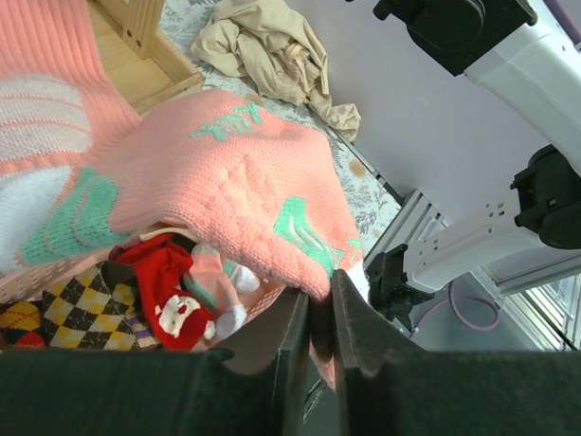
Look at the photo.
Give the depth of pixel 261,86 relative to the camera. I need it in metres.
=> 0.765 metres
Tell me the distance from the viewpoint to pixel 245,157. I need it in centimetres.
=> 14.0 centimetres
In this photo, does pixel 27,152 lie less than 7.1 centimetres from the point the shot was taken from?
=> no
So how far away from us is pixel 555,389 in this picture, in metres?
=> 0.030 metres
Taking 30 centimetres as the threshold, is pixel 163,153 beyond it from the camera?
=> no
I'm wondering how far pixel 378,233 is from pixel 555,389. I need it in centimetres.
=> 76.1 centimetres
